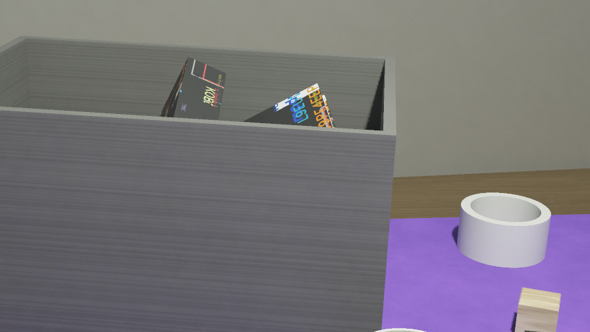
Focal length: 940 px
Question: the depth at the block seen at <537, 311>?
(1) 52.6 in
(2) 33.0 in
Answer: 2

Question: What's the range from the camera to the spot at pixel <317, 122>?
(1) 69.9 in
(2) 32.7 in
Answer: 2

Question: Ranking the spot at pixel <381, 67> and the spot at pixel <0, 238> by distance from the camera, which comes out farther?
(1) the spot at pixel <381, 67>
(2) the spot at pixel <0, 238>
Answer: 1

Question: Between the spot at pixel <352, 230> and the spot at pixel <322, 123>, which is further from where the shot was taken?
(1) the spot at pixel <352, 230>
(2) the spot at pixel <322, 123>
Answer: 2

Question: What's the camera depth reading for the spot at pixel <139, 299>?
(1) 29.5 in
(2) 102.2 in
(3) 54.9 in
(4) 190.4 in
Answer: 1

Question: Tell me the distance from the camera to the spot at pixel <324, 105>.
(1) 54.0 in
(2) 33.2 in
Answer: 2

